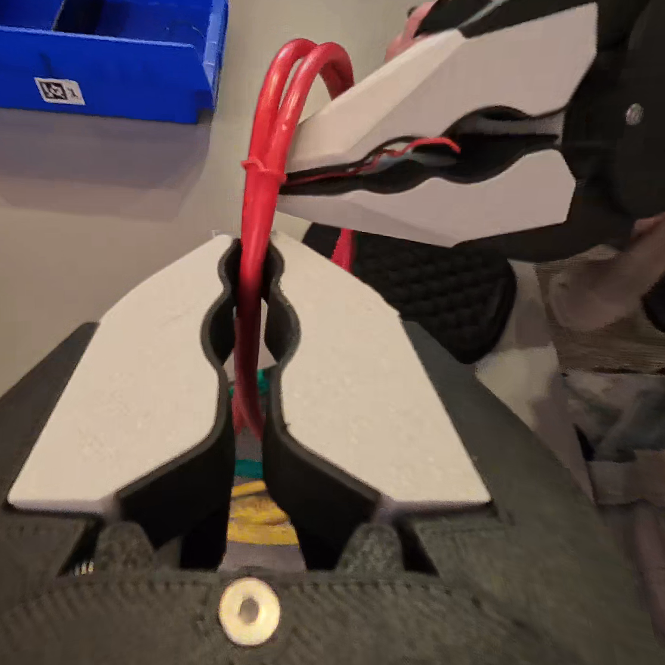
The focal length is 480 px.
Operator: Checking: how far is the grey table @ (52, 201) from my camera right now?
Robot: 15.6 inches
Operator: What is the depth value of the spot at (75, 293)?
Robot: 14.7 inches
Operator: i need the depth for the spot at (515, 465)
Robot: 3.0 inches
